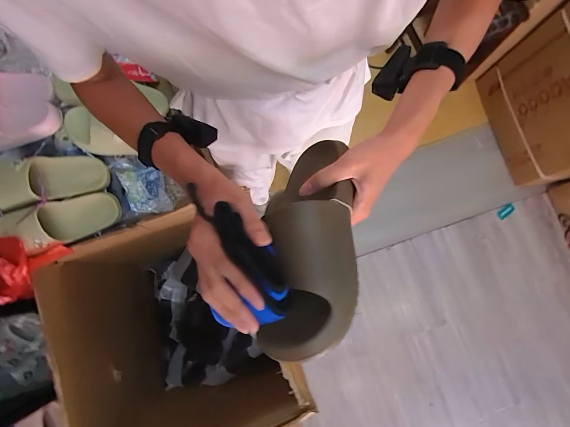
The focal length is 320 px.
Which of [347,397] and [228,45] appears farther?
[347,397]

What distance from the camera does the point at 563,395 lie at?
1555mm

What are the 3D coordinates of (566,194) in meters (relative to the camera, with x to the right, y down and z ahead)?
(1.339, -0.092, 1.632)

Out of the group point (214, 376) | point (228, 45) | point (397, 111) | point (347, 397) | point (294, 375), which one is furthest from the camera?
point (347, 397)

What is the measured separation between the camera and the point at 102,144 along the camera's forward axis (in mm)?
671

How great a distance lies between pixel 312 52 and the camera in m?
0.371

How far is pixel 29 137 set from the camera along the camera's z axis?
0.679 metres

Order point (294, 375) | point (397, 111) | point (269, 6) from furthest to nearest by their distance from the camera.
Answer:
point (294, 375)
point (397, 111)
point (269, 6)

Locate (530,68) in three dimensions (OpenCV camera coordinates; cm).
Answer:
(107.9, -64.4, 149.9)

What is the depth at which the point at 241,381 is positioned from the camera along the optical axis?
40.05 inches

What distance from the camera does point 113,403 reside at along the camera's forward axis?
807 millimetres

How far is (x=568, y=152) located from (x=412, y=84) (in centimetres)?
142.1

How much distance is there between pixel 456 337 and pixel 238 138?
59.28 inches

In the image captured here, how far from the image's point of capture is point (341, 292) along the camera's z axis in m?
0.291

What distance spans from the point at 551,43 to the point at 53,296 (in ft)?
6.447

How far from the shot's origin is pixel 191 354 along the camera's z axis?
3.712 ft

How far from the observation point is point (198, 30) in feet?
1.004

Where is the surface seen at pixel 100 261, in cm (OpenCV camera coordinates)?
(-57.4, 14.8, 97.0)

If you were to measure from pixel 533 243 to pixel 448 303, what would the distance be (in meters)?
0.526

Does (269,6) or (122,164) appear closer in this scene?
(269,6)

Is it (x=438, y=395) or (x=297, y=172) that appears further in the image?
(x=438, y=395)

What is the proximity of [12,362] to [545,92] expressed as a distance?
2.064 metres

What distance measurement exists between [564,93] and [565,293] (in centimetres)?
91.4
